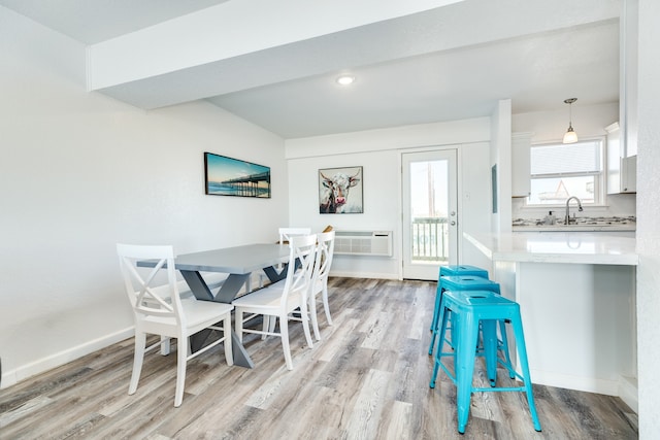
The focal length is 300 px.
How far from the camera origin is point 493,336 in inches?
70.4

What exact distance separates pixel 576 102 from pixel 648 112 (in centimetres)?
325

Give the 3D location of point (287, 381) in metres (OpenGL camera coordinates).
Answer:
(-0.27, -1.01, -1.89)

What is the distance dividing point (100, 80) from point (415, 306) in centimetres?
352

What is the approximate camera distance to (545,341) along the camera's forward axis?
1.76 m

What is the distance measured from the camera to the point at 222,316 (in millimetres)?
1999

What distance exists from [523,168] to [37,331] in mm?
4887

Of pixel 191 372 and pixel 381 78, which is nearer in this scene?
pixel 191 372

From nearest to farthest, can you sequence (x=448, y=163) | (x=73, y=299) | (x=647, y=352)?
(x=647, y=352), (x=73, y=299), (x=448, y=163)

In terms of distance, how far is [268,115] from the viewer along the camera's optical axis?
3.95 m

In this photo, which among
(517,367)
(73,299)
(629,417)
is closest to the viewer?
(629,417)

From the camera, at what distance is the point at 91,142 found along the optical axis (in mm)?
2348

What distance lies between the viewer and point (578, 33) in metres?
2.17

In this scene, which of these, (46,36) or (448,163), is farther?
(448,163)

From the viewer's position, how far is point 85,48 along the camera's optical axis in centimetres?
233

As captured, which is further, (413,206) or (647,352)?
(413,206)

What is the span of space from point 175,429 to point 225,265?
0.89 meters

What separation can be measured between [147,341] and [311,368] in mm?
1507

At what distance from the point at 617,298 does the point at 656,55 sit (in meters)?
1.22

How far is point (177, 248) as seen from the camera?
3045 millimetres

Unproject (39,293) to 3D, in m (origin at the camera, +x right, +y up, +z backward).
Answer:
(-1.97, -0.50, -2.05)

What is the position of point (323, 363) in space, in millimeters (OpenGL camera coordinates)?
(-47, -1005, -2119)

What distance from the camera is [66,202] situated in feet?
7.18
